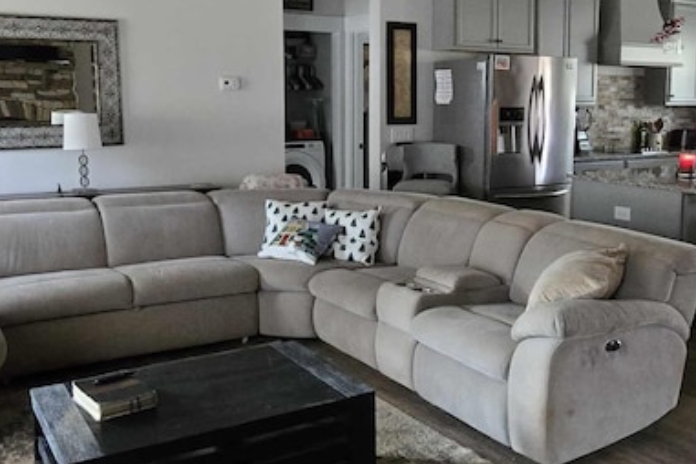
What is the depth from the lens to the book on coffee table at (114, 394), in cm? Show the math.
Edge pixels: (75, 403), (155, 389)
Physical span parallel to the image plane ≈ 26.5 cm
Apparent span = √((155 - 75)² + (403 - 389)²) = 81 px
Focal length ≈ 790 px
Distance = focal length × physical span / apparent span = 790 × 26.5 / 81 = 258.5 cm
